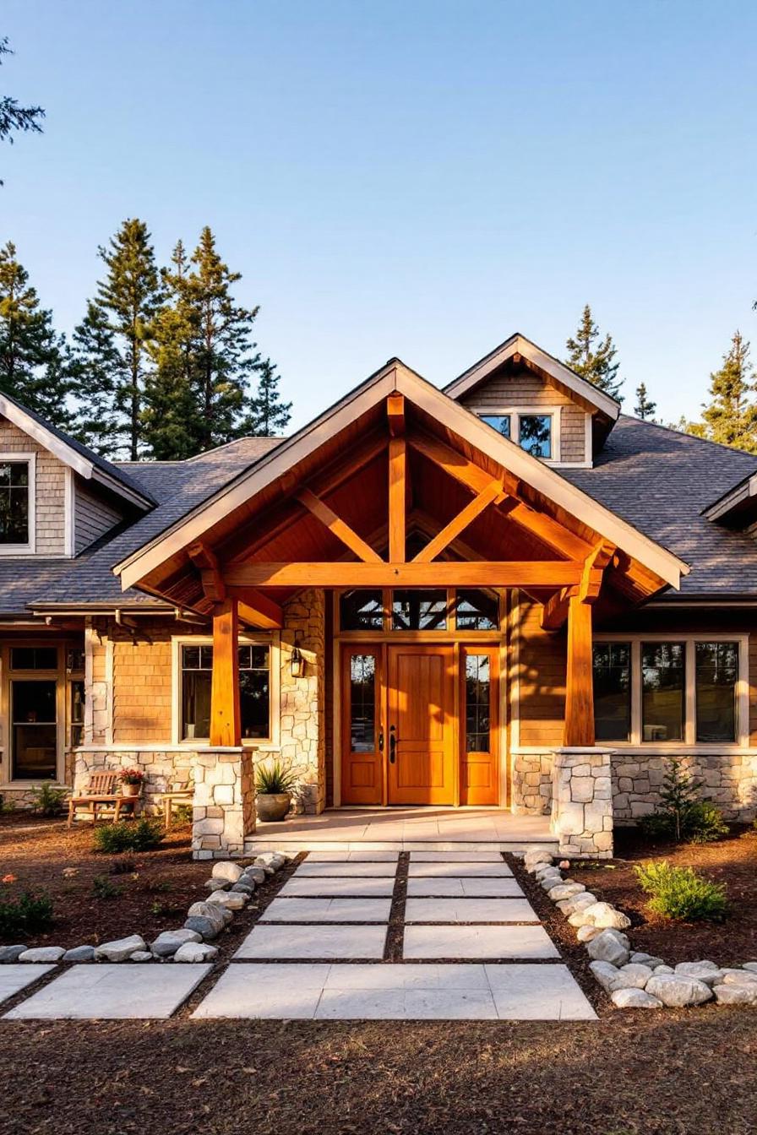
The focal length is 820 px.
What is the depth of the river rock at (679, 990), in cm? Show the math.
Edges: (645, 990), (712, 991)
Real size ≈ 37.1 cm
Apparent size = √((712 − 645)² + (991 − 990)²) = 67 px
Depth = focal length × real size / apparent size = 820 × 37.1 / 67 = 454.1 cm
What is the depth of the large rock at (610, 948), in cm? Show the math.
Edges: (586, 948), (630, 948)
Real size ≈ 27.7 cm
Apparent size = 630 − 586 = 44 px
Depth = focal length × real size / apparent size = 820 × 27.7 / 44 = 516.2 cm
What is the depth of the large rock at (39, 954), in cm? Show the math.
Edges: (18, 956), (64, 954)
Real size ≈ 29.7 cm
Apparent size = √((64 − 18)² + (956 − 954)²) = 46 px
Depth = focal length × real size / apparent size = 820 × 29.7 / 46 = 529.4 cm
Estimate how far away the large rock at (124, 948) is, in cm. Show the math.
Edges: (94, 959), (146, 943)
Real size ≈ 34.8 cm
Apparent size = √((146 − 94)² + (959 − 943)²) = 54 px
Depth = focal length × real size / apparent size = 820 × 34.8 / 54 = 528.4 cm
